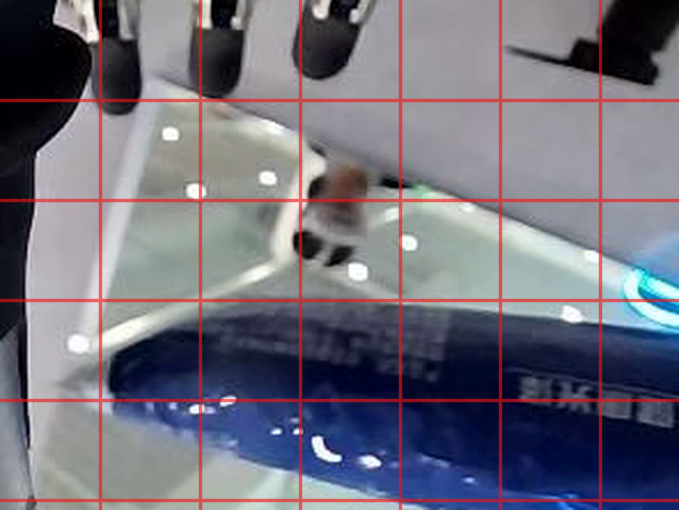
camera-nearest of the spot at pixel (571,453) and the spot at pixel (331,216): The spot at pixel (571,453).
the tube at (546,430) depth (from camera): 156 mm.
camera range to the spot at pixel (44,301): 843 mm.
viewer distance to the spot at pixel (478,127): 610 mm.
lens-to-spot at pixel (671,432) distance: 155 mm.
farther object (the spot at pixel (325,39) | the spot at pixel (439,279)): The spot at pixel (439,279).
